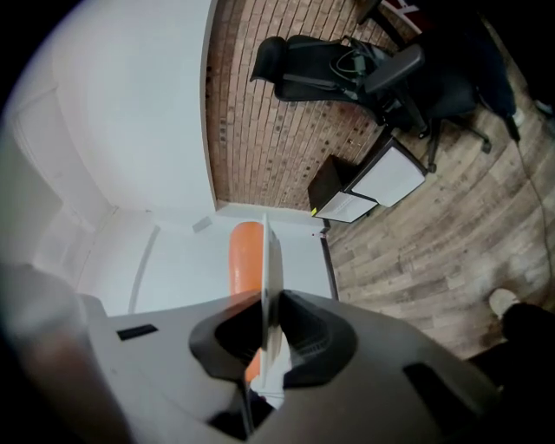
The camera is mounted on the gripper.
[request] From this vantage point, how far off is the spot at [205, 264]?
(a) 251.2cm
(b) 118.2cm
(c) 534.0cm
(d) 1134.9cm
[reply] b
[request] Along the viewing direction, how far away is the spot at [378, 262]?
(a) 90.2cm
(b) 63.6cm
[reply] a
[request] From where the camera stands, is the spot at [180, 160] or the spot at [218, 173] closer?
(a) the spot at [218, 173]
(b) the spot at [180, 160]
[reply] b
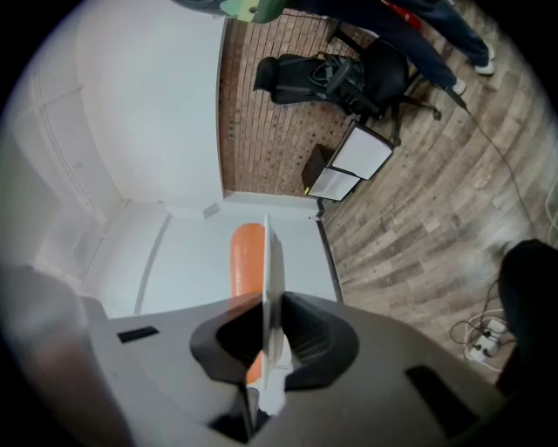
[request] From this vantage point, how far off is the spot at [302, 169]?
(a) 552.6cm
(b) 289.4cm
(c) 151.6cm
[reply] c
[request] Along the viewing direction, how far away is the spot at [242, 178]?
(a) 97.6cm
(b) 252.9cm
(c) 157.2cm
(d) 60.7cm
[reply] c
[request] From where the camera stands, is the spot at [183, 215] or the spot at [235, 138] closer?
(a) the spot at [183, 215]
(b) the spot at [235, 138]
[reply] b
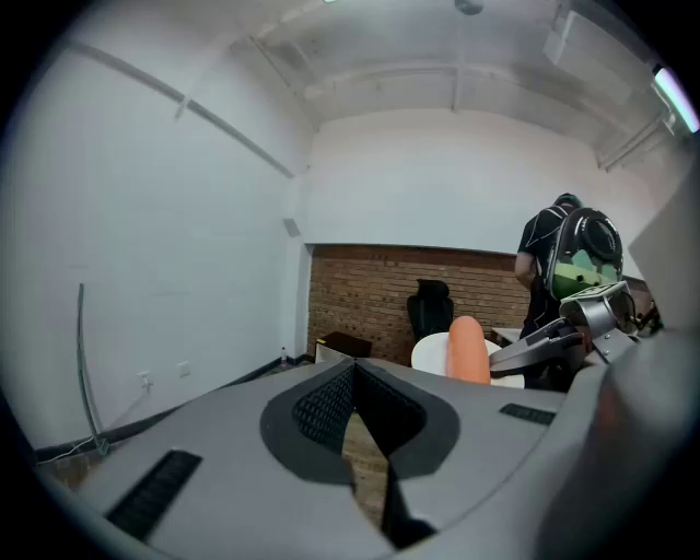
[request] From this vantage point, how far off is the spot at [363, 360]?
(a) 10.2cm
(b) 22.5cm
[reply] a
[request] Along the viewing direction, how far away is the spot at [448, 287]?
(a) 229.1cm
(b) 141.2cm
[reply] b
